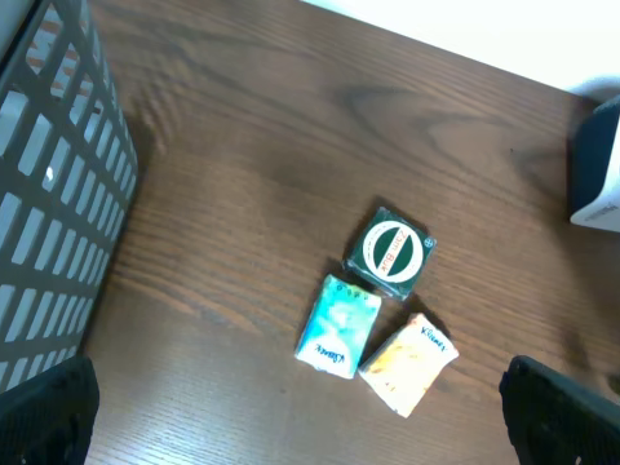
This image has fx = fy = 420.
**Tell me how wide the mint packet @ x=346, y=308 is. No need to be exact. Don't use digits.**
fifty millimetres

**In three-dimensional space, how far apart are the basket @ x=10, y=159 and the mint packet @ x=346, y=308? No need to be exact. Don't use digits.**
two hundred sixty-three millimetres

